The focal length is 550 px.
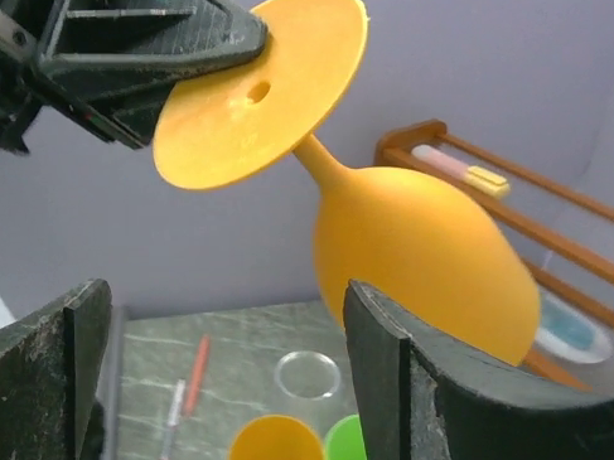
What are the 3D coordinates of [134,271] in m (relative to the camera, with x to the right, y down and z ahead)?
(-0.256, 0.061, 0.786)

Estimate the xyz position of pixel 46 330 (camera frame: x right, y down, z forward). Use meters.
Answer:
(-0.052, 0.020, 0.105)

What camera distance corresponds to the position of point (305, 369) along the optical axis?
2.226 ft

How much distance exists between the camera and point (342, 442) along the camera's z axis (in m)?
0.47

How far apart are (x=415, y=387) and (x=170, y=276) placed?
750 mm

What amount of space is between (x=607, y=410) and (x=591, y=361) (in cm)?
59.6

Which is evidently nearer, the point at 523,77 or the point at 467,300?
the point at 467,300

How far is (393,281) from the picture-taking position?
19.8 centimetres

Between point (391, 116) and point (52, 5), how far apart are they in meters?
0.59

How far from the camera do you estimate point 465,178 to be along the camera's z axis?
1.922ft

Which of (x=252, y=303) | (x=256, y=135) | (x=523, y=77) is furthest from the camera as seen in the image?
(x=252, y=303)

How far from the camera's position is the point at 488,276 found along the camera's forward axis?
207 millimetres

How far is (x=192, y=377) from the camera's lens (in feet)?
2.37

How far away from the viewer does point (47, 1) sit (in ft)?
0.67

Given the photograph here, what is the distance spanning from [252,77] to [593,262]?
0.41 meters

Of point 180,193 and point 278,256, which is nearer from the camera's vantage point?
point 180,193

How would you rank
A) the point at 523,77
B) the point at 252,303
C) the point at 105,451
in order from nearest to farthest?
the point at 105,451
the point at 523,77
the point at 252,303

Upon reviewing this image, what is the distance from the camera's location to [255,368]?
2.433ft

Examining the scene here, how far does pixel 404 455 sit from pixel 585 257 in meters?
0.45

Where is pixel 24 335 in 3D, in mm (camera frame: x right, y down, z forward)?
(-53, 20, 97)

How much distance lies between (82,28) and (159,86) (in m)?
0.04

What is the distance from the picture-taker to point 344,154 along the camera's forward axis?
766mm
